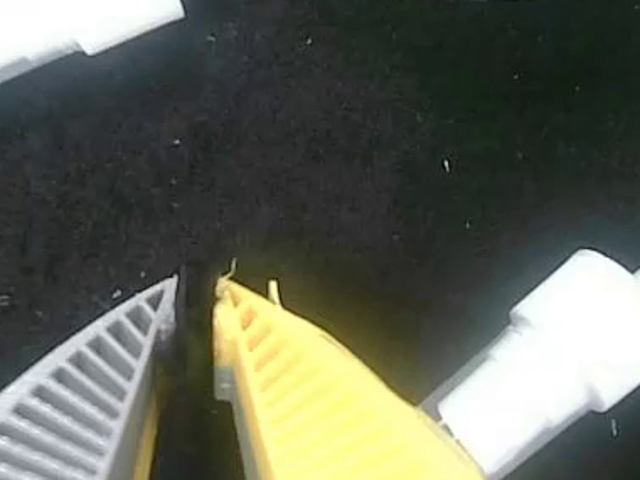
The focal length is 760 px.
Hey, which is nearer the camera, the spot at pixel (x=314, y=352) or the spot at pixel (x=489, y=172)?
the spot at pixel (x=314, y=352)
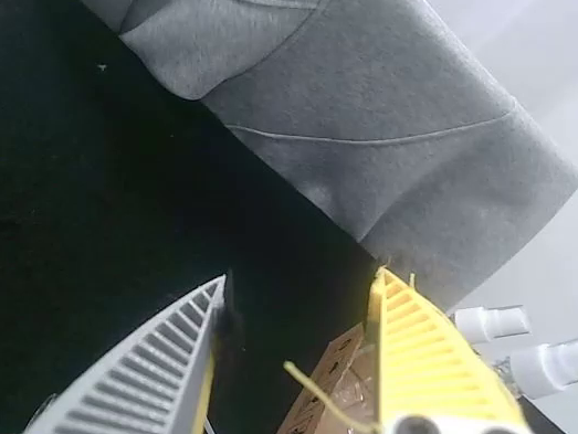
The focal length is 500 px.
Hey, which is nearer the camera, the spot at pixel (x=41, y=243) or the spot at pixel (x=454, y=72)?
the spot at pixel (x=41, y=243)
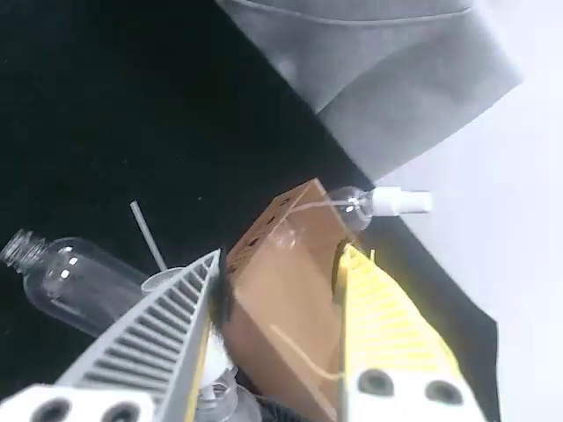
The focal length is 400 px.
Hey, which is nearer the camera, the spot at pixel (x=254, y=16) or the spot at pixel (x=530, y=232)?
the spot at pixel (x=254, y=16)
